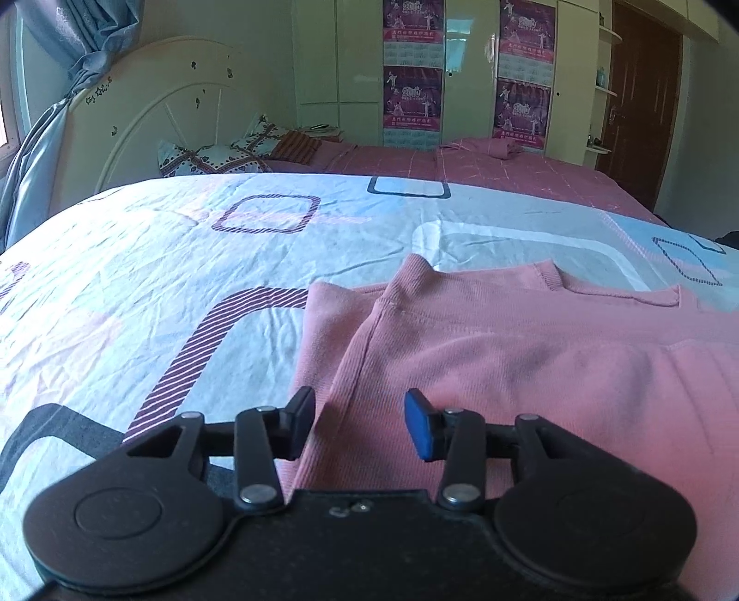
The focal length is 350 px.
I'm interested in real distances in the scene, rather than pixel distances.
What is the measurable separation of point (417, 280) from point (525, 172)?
1.391 m

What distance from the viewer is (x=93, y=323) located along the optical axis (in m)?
0.221

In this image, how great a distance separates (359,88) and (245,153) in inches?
52.40

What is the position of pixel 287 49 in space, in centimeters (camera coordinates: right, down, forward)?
(-47.9, -171.3, 171.1)

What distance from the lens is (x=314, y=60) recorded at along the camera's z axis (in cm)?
183.7

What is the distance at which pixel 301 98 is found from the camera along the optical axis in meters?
2.026

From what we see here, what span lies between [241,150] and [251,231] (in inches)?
38.15

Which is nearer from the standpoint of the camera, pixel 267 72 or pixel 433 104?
pixel 267 72

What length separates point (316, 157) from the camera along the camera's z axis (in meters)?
1.515

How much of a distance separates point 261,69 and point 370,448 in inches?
77.24

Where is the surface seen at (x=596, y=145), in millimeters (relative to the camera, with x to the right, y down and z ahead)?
(1871, -1343, 2034)

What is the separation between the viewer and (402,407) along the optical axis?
0.165m

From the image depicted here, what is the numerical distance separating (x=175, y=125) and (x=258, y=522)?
4.258ft

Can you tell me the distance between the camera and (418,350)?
0.636 ft

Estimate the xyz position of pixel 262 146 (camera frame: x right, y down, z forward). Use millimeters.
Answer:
(-444, -747, 1361)

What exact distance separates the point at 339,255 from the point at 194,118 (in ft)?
3.843

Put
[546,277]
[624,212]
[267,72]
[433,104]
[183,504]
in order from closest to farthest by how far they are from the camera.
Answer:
[183,504] < [546,277] < [624,212] < [267,72] < [433,104]

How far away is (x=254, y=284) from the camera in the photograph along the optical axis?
0.267m

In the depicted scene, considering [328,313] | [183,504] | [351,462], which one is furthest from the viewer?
[328,313]

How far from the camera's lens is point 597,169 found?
2271 mm

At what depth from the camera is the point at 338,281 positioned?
269 millimetres

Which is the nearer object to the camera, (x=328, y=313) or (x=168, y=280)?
(x=328, y=313)
